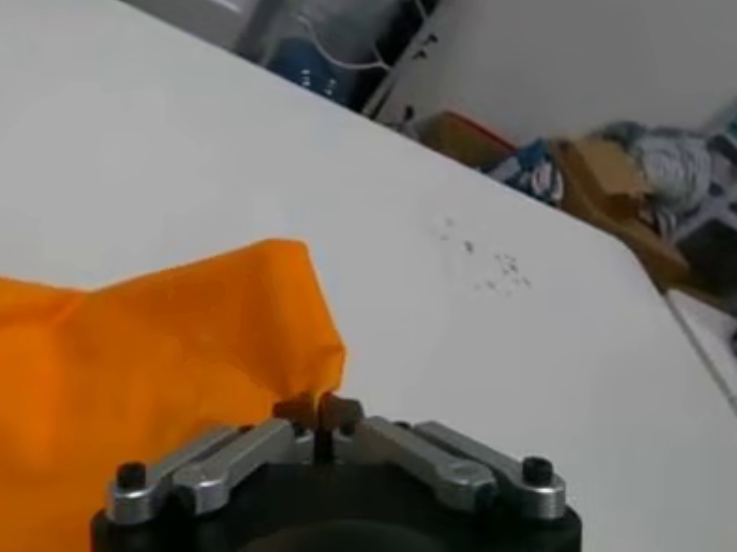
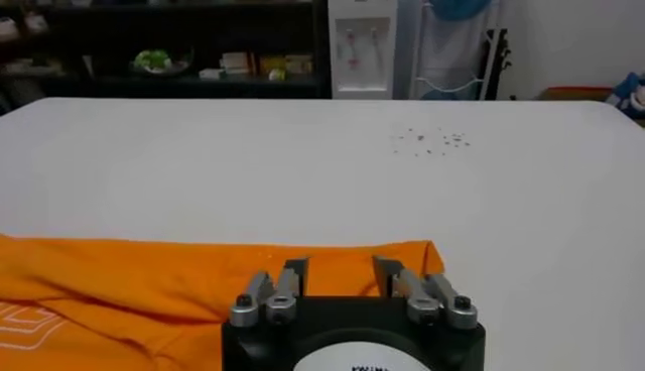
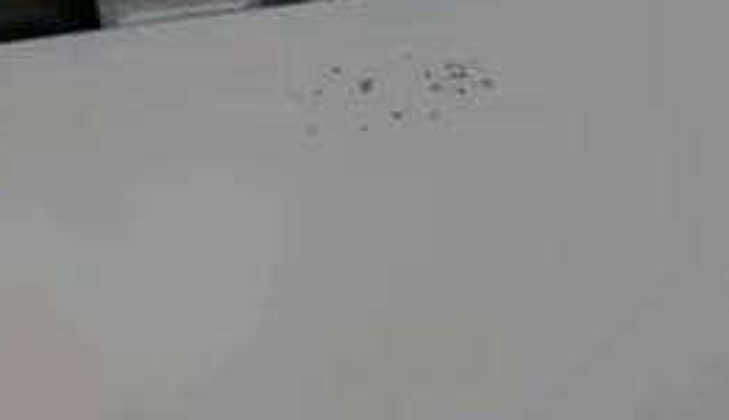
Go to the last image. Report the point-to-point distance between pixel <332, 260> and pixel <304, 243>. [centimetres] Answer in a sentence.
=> I get 1.9 centimeters.
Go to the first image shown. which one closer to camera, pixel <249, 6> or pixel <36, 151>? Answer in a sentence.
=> Pixel <36, 151> is closest.
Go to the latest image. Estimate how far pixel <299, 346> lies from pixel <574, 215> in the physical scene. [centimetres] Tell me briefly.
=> ~14.7 centimeters
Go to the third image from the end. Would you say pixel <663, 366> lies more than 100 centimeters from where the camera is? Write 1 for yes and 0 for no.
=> 0
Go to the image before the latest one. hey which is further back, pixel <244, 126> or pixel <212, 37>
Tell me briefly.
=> Pixel <212, 37>, I'd say.
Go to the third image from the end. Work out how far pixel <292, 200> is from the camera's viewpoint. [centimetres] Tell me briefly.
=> Close to 46.3 centimeters.
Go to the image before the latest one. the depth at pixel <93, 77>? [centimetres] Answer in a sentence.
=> The camera is 194.6 centimeters from pixel <93, 77>.
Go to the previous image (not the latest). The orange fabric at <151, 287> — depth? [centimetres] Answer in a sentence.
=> The camera is 30.6 centimeters from the orange fabric at <151, 287>.
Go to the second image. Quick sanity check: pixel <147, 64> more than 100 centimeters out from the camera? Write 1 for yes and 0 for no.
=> 1
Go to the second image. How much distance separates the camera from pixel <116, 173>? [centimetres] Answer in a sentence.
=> I'd estimate 49.0 centimeters.
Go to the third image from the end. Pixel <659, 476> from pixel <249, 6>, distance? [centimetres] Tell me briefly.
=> Roughly 135.3 centimeters in a straight line.
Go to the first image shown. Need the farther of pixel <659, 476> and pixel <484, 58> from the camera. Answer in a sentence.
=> That's pixel <484, 58>.
